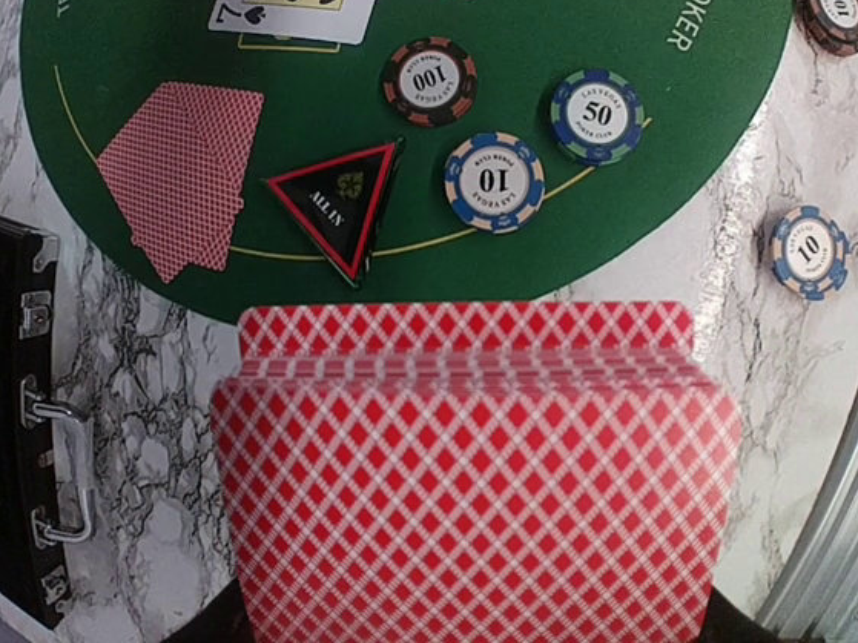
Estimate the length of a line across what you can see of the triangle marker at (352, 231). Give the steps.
Real span ~ 5.0 cm
Edge pixels: (331, 160), (365, 270)
Span in pixels = sqrt((365 - 331)**2 + (270 - 160)**2) = 115 px
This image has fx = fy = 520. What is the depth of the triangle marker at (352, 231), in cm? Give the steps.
Distance from the camera = focal length * real span / span in pixels = 520 * 5.0 / 115 = 22.6 cm
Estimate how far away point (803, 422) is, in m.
0.217
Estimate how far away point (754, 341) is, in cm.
21.6
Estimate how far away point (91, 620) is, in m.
0.275
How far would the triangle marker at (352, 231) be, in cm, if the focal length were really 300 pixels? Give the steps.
Distance from the camera = focal length * real span / span in pixels = 300 * 5.0 / 115 = 13.0 cm
